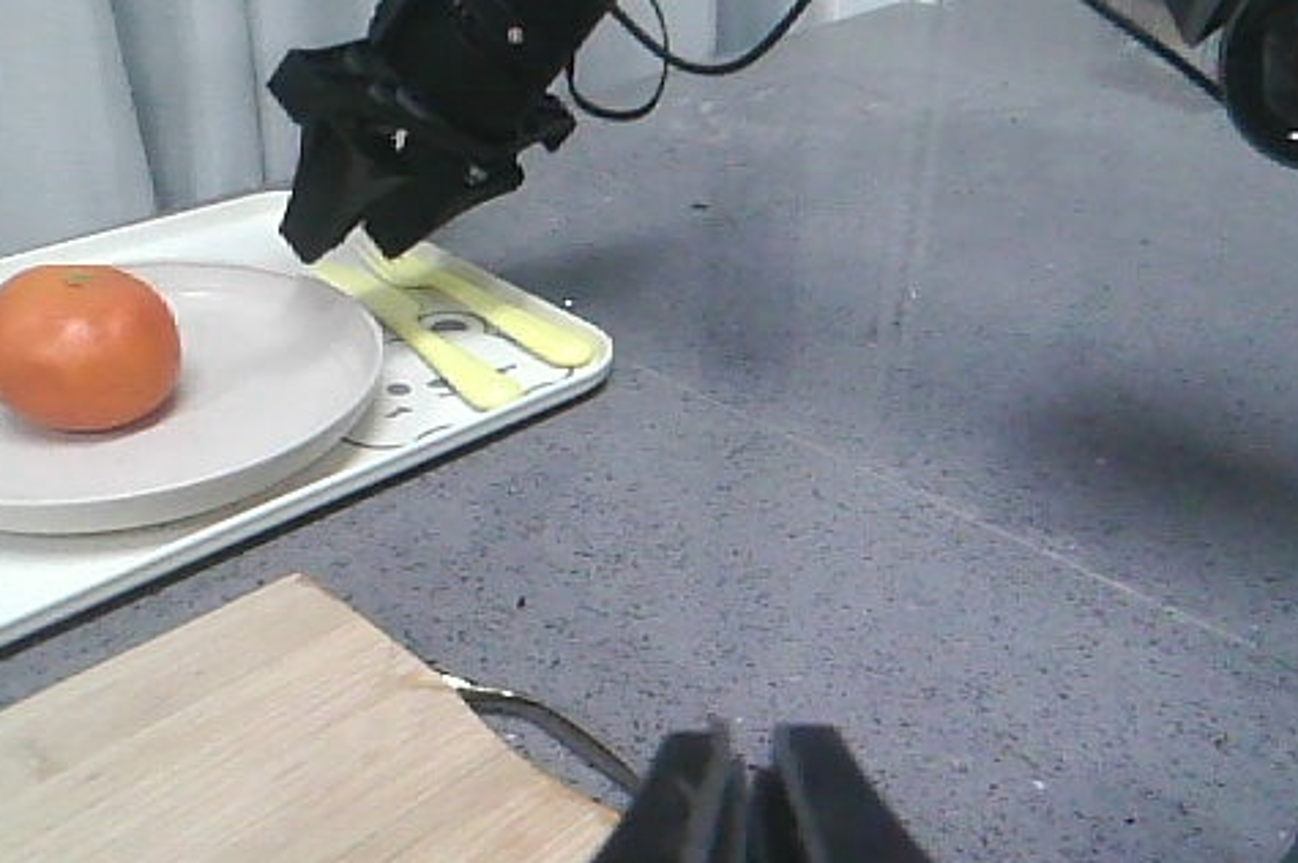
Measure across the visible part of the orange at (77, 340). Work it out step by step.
Actual size ≈ 6.3 cm
Edges: (77, 266), (77, 432)
Size in the image = 432 - 266 = 166 px
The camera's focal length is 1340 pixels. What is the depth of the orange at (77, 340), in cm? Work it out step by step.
Depth = focal length * actual size / size in the image = 1340 * 6.3 / 166 = 50.9 cm
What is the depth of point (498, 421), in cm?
54.9
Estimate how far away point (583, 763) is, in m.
0.400
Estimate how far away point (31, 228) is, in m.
0.693
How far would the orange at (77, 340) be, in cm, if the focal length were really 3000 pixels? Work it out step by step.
Depth = focal length * actual size / size in the image = 3000 * 6.3 / 166 = 113.9 cm
